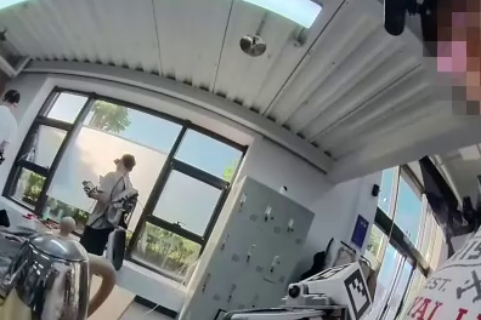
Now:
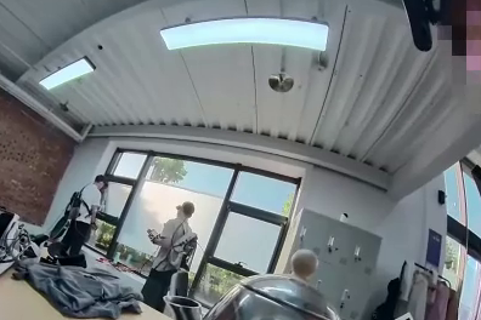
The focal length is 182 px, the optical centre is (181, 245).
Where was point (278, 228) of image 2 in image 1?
[219, 192]
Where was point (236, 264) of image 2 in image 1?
[174, 224]
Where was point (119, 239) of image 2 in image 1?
[49, 192]
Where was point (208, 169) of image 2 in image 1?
[154, 121]
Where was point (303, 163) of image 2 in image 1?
[252, 131]
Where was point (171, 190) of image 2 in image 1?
[111, 140]
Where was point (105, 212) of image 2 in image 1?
[33, 161]
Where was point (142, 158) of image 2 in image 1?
[82, 100]
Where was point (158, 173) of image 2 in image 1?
[98, 120]
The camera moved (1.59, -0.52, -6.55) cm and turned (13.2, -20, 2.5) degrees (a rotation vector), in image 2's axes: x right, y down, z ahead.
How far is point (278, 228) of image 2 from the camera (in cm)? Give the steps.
Match in image 1: (219, 192)
Lens distortion: too large to triangulate
Estimated depth ≈ 233.7 cm
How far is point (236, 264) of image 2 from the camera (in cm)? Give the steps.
Match in image 1: (174, 224)
Lens distortion: small
With the camera's turn undone = (174, 224) rotated by (-13.2, 20, -2.5) degrees = (240, 265)
Shift in x = 240 - 236 = 4 px, too small to triangulate
Estimated depth ≈ 247.9 cm
